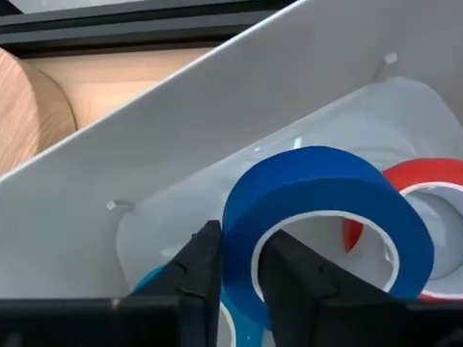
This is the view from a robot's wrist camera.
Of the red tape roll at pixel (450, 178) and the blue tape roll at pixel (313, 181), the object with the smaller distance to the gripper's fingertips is the blue tape roll.
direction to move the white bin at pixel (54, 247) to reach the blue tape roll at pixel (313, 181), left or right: right
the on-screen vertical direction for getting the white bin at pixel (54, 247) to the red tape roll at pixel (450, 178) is up
